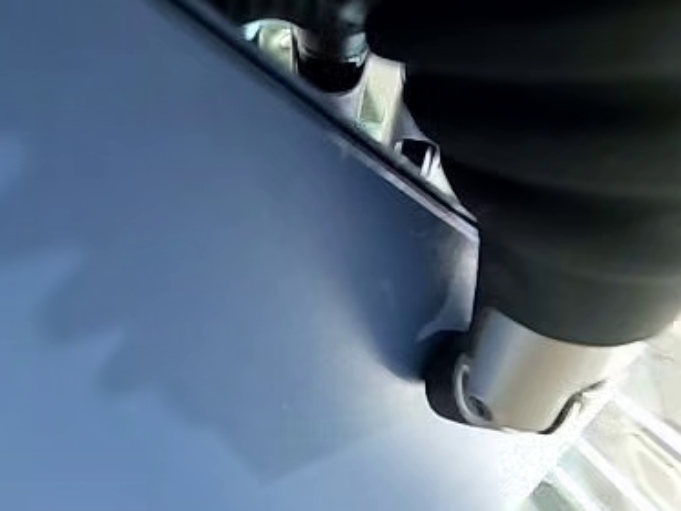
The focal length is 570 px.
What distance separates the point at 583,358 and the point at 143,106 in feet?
0.22

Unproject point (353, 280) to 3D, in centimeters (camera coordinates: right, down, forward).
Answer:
(0.2, 0.4, 9.1)

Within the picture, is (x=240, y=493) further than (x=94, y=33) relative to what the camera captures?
Yes

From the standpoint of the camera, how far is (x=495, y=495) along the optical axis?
16.8 cm

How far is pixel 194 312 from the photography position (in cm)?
7.9

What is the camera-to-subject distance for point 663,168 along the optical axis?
0.06 metres

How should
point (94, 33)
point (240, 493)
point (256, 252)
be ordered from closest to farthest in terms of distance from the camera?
1. point (94, 33)
2. point (256, 252)
3. point (240, 493)

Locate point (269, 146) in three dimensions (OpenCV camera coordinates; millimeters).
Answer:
(-9, -13, 71)

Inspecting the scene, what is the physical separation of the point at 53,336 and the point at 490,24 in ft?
0.20

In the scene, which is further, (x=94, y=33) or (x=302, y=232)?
(x=302, y=232)

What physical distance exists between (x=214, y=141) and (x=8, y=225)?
0.97 inches

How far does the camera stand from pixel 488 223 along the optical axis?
0.243 feet

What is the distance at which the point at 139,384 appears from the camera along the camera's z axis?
0.08m

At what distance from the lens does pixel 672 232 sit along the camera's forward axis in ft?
0.22

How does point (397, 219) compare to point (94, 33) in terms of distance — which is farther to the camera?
point (397, 219)

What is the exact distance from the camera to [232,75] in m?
0.06

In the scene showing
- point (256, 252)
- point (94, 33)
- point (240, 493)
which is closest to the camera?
point (94, 33)

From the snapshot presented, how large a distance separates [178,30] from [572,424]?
0.09 metres

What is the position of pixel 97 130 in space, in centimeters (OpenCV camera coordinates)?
(-2.6, -1.3, 6.0)

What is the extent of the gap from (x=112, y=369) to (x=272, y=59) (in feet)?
0.15

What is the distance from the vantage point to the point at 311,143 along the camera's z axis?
2.96 inches

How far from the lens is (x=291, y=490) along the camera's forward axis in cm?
11.4
